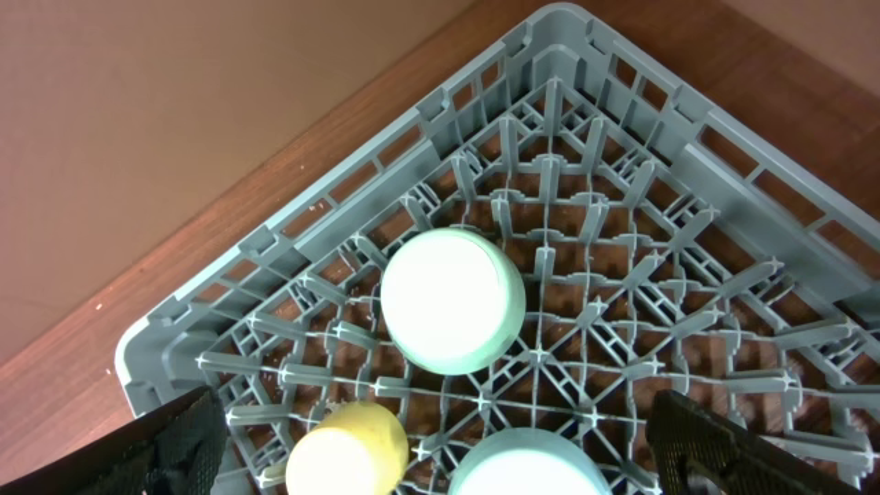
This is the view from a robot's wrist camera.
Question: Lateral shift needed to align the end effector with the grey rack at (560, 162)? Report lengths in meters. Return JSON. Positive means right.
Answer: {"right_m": 0.11}

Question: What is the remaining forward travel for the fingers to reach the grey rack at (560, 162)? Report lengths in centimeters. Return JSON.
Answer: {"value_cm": 34}

